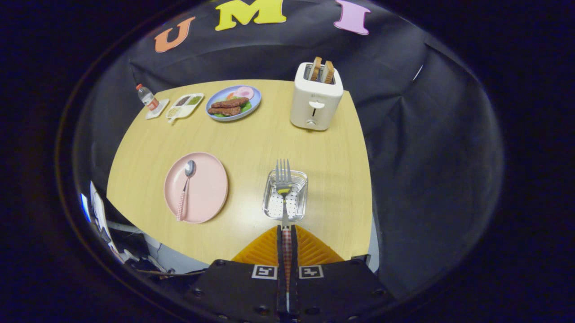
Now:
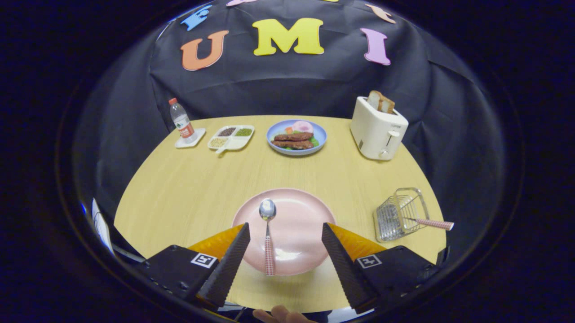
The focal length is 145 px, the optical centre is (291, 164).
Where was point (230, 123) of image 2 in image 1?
[187, 92]
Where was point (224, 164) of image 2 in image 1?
[173, 131]
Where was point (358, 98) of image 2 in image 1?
[301, 65]
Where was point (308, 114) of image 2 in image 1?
[263, 77]
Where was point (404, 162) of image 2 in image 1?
[345, 135]
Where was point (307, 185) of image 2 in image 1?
[223, 149]
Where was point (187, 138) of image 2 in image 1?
[154, 110]
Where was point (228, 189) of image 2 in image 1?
[172, 152]
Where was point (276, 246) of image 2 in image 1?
[189, 197]
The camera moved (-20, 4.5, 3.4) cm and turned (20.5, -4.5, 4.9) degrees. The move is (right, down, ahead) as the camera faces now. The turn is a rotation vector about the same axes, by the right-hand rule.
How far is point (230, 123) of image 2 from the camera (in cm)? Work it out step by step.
Same point in image 1: (187, 92)
Lens distortion: too large to triangulate
Depth ≈ 59.0 cm
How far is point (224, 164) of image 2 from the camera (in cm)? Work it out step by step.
Same point in image 1: (173, 131)
Lens distortion: too large to triangulate
Depth ≈ 39.9 cm
